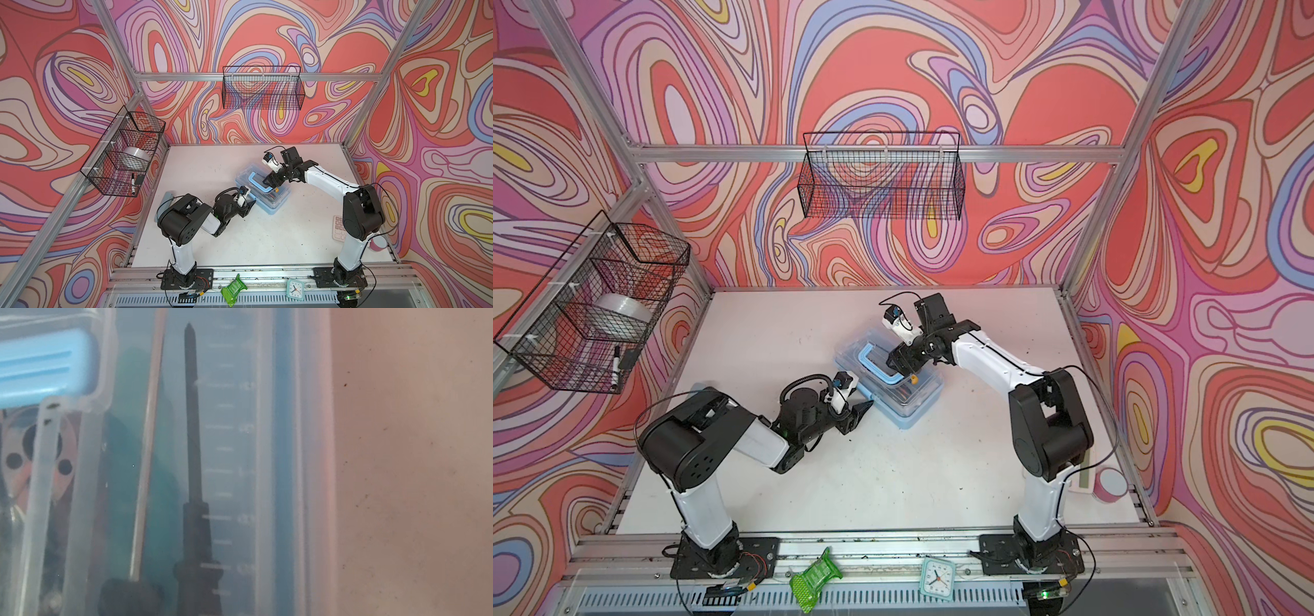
From the viewpoint of this photo, the point at [455, 569] is 0.230m away.
From where the picture was taken, the point at [438, 365] is about 0.250m away.
In camera coordinates, the point at [390, 422] has a depth of 0.240m.
